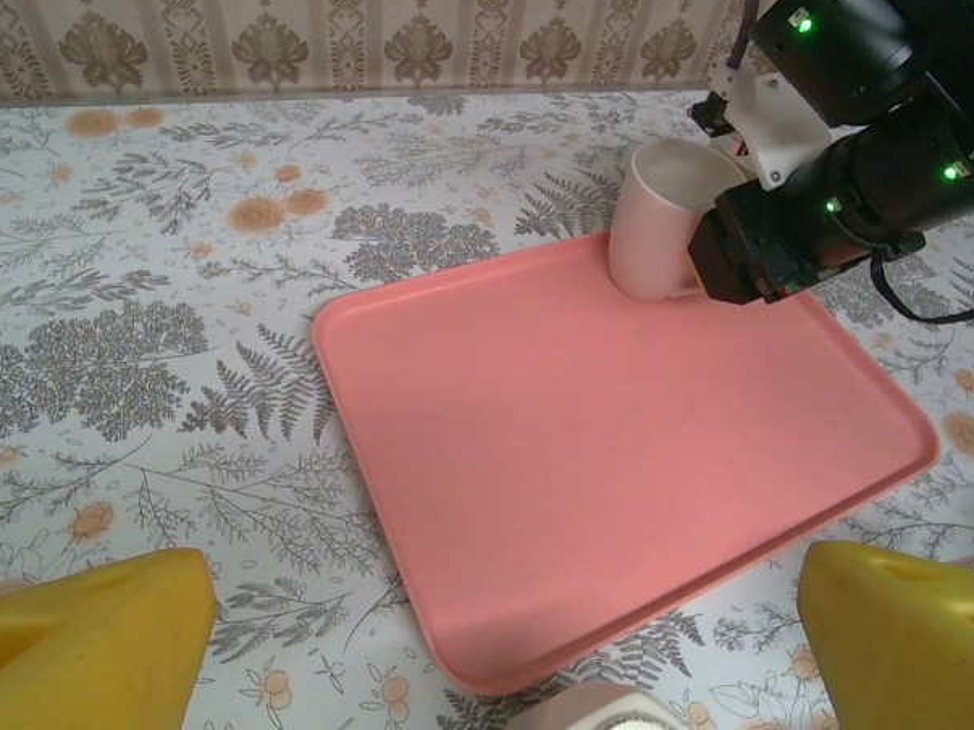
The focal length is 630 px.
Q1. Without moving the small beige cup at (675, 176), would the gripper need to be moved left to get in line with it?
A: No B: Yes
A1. A

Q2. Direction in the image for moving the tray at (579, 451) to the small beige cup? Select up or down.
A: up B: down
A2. A

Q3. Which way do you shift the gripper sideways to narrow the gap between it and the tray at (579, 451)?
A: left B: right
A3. B

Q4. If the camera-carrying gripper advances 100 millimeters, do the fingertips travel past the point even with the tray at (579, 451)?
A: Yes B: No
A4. B

